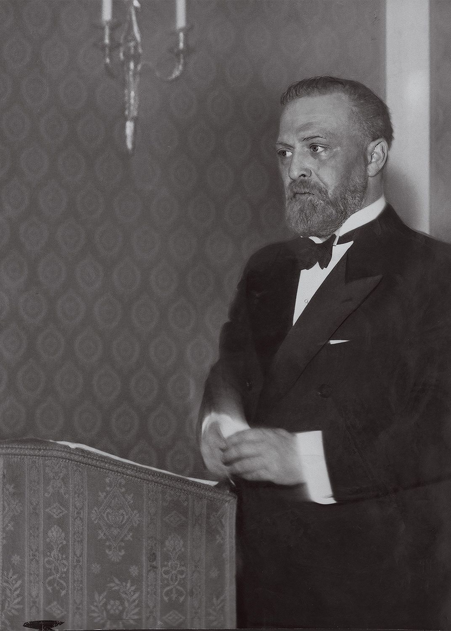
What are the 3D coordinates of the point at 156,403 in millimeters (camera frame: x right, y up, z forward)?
(-250, -321, 2992)

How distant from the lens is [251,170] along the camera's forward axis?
123 inches

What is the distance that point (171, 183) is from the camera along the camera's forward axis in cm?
312

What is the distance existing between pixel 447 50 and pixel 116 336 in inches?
66.6

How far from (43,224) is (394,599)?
184 cm

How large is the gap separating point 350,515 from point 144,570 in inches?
29.2

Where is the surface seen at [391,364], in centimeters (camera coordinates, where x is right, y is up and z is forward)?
(59, -17, 291)

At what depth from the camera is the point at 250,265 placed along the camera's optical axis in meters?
3.11

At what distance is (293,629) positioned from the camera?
2883mm

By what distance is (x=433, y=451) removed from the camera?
2951mm

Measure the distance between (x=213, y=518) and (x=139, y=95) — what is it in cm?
161

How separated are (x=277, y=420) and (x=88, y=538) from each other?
775 millimetres

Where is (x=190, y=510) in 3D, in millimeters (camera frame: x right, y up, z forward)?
(-125, -696, 2932)

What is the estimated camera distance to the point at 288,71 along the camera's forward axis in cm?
317

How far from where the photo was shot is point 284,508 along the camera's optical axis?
9.52 feet

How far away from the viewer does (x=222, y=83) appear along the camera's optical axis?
3178 millimetres

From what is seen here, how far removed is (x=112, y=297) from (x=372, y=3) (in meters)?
1.54

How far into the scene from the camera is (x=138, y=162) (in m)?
3.12
